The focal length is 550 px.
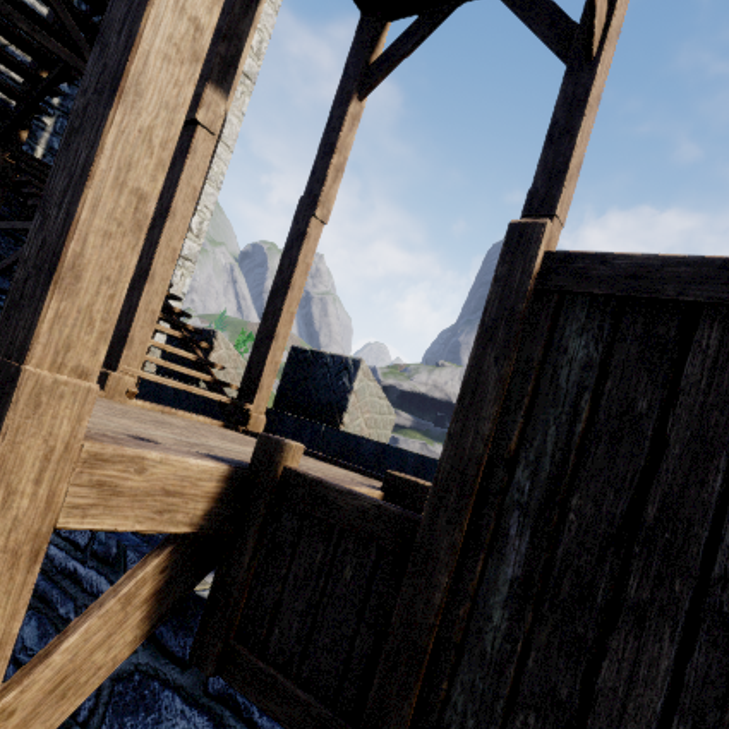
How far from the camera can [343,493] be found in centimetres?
231

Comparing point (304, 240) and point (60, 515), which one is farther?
point (304, 240)

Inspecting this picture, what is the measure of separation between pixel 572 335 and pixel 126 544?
2.75 metres

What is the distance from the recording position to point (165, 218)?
5.33m

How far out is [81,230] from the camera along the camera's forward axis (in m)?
1.79

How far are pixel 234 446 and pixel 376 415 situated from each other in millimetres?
3819

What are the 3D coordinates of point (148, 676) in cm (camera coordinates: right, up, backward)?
(-113, -163, -271)

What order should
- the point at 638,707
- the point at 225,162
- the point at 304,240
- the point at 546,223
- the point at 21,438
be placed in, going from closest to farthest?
the point at 638,707, the point at 21,438, the point at 546,223, the point at 304,240, the point at 225,162

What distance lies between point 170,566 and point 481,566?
53.4 inches

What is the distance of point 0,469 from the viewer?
167 centimetres

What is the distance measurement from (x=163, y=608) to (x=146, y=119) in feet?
6.52

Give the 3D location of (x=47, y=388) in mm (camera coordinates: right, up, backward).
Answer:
(-1044, -83, -1755)

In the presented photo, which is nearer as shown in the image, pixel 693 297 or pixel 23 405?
pixel 23 405

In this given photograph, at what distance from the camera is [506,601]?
1863 mm

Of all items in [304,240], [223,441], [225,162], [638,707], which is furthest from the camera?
[225,162]

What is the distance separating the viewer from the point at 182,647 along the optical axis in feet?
8.65

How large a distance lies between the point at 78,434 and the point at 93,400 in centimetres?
13

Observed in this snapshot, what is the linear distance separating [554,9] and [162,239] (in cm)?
459

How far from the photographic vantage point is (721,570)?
5.20 ft

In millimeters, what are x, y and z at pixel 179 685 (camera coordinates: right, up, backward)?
(-924, -1594, -2583)

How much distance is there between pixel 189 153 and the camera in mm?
5406

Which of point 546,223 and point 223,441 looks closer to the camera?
point 546,223

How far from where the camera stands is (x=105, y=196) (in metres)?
1.84
